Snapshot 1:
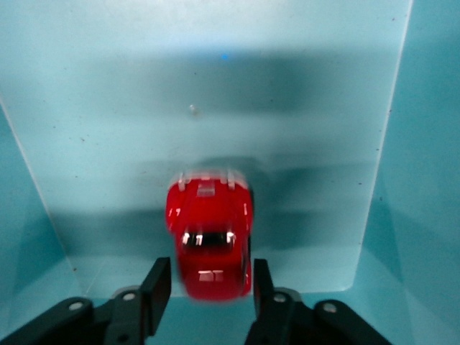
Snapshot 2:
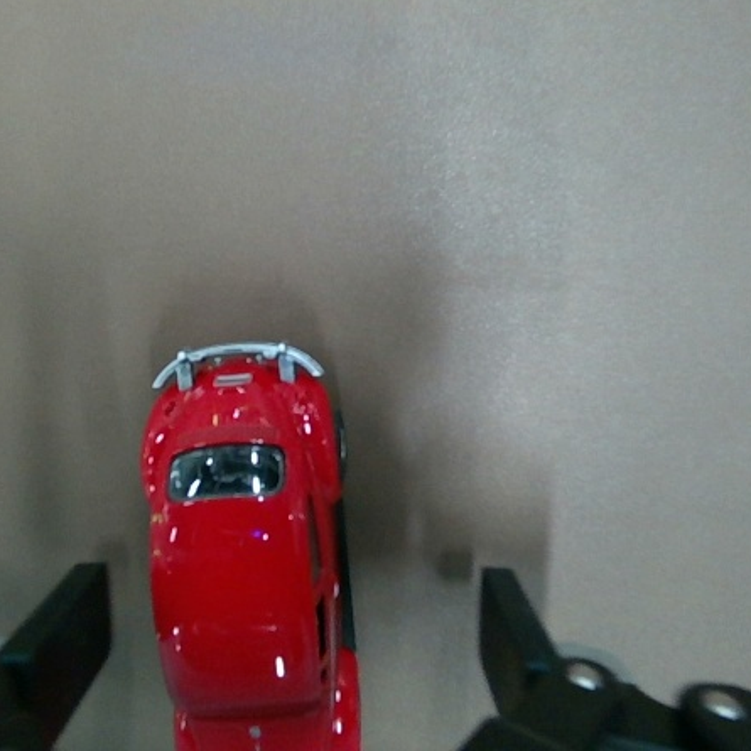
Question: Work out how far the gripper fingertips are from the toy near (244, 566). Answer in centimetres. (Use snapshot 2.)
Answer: 4.0 centimeters

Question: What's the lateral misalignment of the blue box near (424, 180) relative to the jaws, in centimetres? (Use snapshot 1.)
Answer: right: 10.5 centimeters

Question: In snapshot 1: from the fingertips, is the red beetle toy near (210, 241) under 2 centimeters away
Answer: no

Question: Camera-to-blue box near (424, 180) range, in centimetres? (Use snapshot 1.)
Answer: 13.5 centimeters

